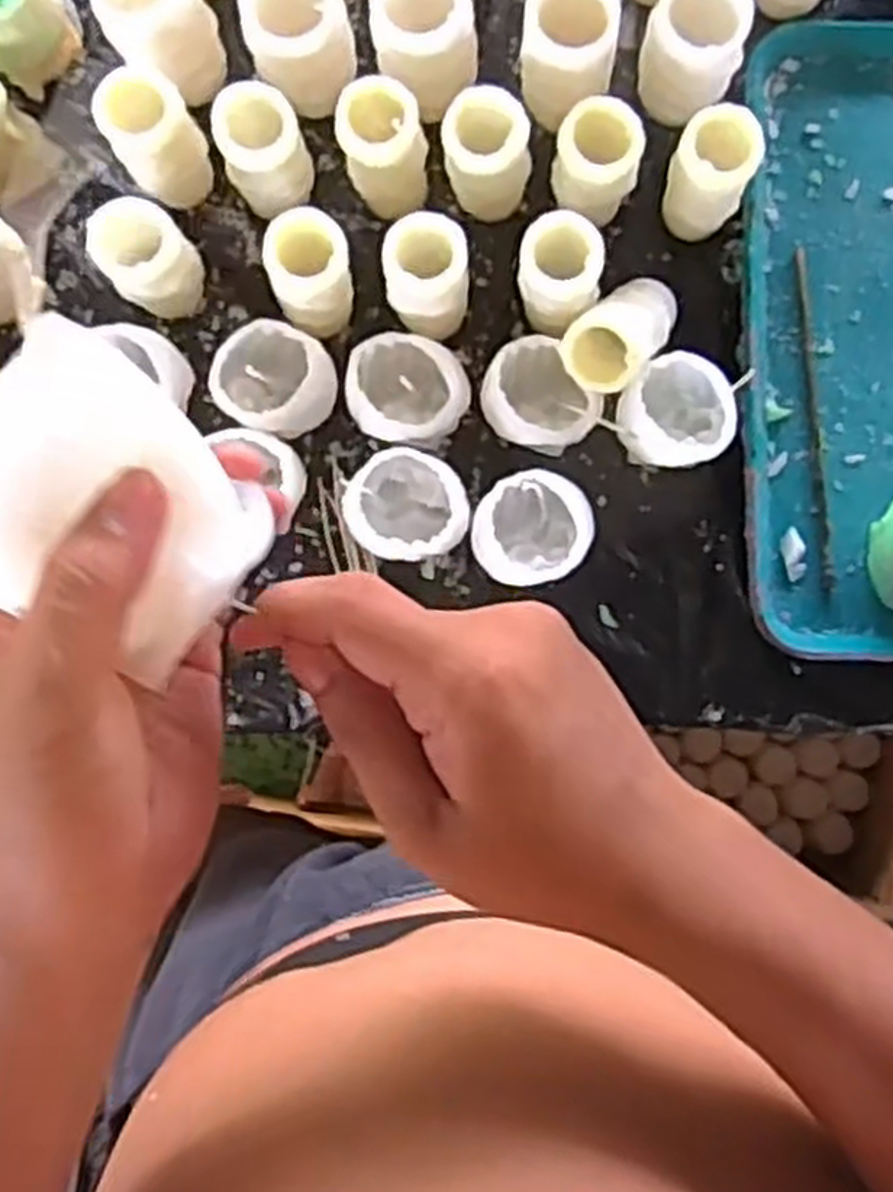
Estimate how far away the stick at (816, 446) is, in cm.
73.7
